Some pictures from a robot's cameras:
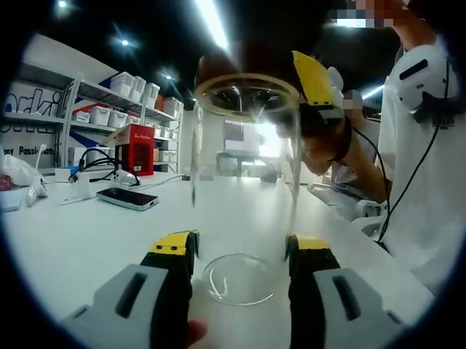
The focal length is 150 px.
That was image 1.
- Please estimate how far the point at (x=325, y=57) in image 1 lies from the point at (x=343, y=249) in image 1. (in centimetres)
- around 339.2 cm
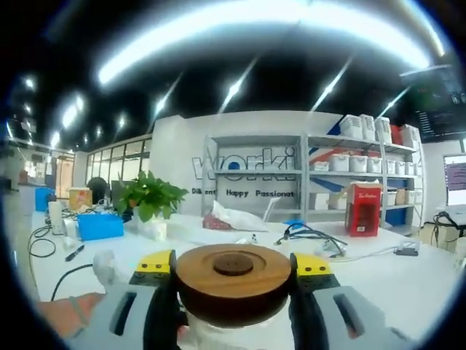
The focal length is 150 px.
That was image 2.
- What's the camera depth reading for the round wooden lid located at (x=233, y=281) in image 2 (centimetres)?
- around 6.8 cm
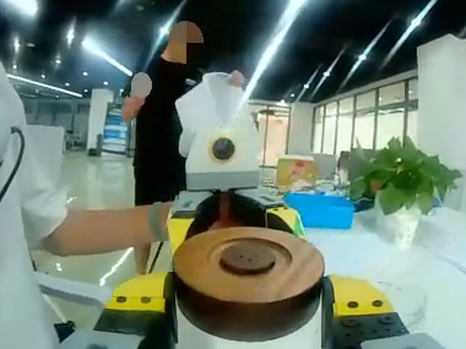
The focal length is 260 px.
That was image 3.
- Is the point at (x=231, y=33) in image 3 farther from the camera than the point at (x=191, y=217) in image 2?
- yes
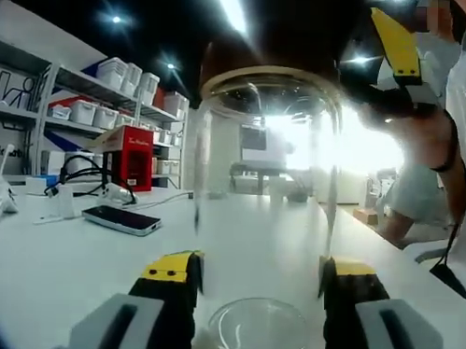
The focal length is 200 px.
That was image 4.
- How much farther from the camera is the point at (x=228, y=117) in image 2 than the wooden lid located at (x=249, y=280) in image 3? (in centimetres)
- 291.8 cm
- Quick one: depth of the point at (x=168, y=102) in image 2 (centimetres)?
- around 293.4 cm
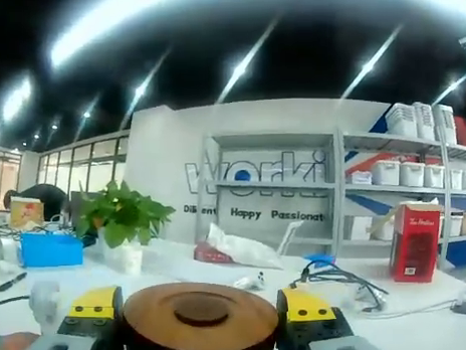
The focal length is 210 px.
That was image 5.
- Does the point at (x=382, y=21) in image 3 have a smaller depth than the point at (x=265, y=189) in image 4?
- no
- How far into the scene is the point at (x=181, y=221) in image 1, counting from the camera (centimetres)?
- around 23.1 cm
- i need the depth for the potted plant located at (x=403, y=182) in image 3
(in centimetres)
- around 67.0 cm
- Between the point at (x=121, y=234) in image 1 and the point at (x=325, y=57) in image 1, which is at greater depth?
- the point at (x=325, y=57) in image 1
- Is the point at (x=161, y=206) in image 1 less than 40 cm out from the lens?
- yes
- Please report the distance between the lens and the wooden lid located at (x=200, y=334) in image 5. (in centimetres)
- around 6.2 cm
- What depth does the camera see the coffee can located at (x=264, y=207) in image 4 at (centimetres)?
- around 7.5 cm
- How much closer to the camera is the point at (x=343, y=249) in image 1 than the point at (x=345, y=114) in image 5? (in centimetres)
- 247.1 cm
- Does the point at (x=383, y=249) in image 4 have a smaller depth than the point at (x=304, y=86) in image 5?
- yes
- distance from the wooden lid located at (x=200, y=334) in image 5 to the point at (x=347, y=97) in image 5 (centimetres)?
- around 341.0 cm
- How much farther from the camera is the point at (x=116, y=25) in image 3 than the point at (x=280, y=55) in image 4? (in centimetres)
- 343.8 cm
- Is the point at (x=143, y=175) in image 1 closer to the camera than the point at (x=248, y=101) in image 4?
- no
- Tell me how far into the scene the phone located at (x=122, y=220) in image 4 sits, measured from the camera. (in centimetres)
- around 30.4 cm
